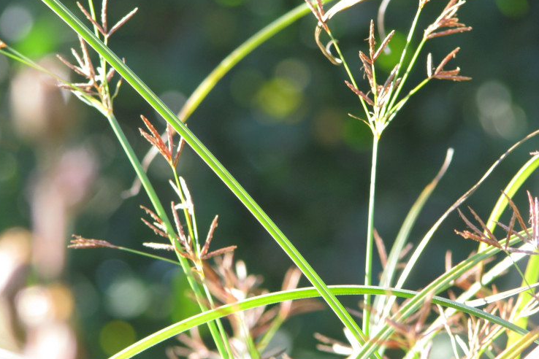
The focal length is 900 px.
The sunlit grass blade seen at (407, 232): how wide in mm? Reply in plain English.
Probably around 5 millimetres.
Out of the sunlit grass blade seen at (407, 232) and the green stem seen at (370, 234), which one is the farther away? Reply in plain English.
The sunlit grass blade lies farther out.
